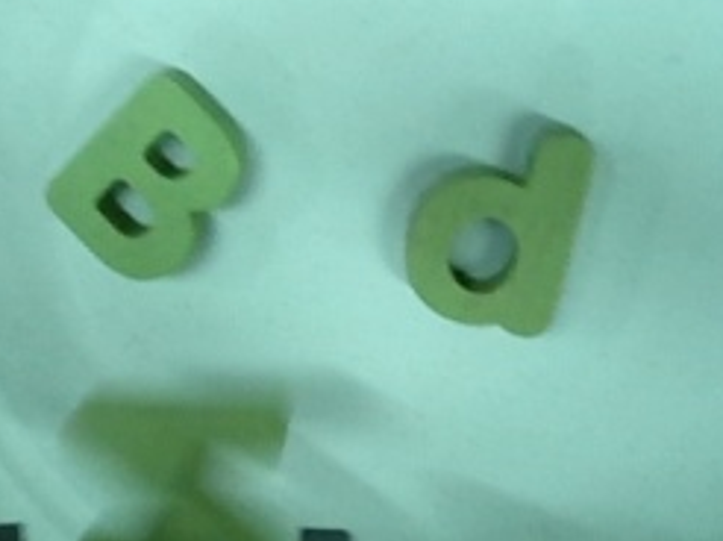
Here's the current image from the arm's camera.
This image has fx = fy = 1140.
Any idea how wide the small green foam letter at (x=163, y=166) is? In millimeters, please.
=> 32mm.
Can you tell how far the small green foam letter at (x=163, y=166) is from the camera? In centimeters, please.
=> 18.4cm.
